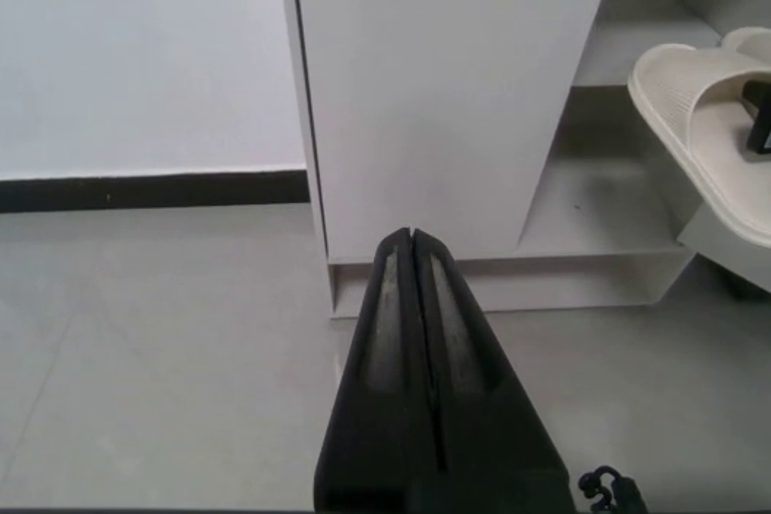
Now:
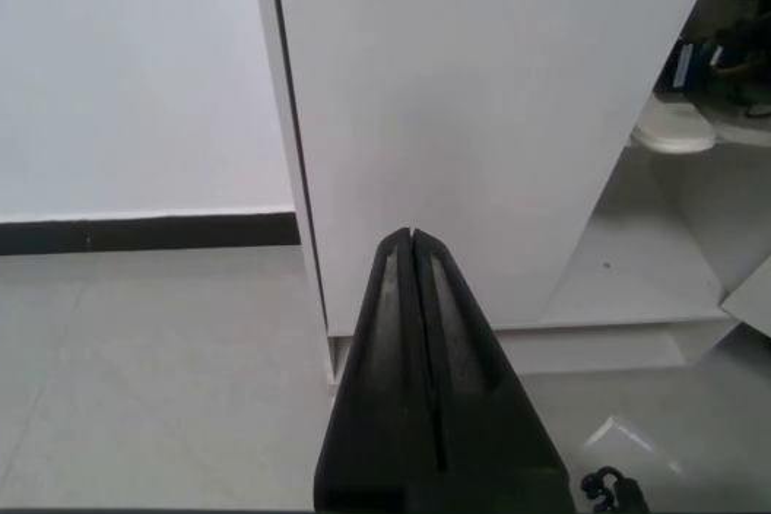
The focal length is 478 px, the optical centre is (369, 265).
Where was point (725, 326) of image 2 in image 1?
[682, 258]
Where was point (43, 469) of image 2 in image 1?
[74, 391]
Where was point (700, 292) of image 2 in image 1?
[656, 227]
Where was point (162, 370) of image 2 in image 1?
[179, 308]
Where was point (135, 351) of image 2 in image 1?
[153, 293]
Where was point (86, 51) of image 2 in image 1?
[116, 16]
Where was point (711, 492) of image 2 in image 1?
[670, 407]
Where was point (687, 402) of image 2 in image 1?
[650, 334]
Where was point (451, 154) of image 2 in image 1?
[435, 82]
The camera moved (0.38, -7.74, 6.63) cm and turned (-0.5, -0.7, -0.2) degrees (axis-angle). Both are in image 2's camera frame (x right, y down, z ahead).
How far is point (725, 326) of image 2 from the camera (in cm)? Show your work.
Same point in image 1: (682, 258)
Lens distortion: small
With the camera's turn undone = (682, 258) rotated by (0.5, 0.7, 0.2) degrees = (690, 255)
Parallax in y = 255 - 326 = -71 px
Pixels from centre = 255 - 265 = -10 px
Depth = (focal length × move down - pixels from centre × move ahead) / parallax = (478 × (-7.74) - (-10) × 6.63) / (-71) = (-3699.72 - (-66.3)) / (-71) = -3633.42 / (-71) = 51.2 cm
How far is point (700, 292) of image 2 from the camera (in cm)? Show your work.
Same point in image 1: (656, 227)
Lens distortion: small
With the camera's turn undone = (656, 227) rotated by (0.5, 0.7, 0.2) degrees = (664, 224)
Parallax in y = 224 - 292 = -68 px
Pixels from centre = 224 - 265 = -41 px
Depth = (focal length × move down - pixels from centre × move ahead) / parallax = (478 × (-7.74) - (-41) × 6.63) / (-68) = (-3699.72 - (-271.83)) / (-68) = -3427.89 / (-68) = 50.4 cm
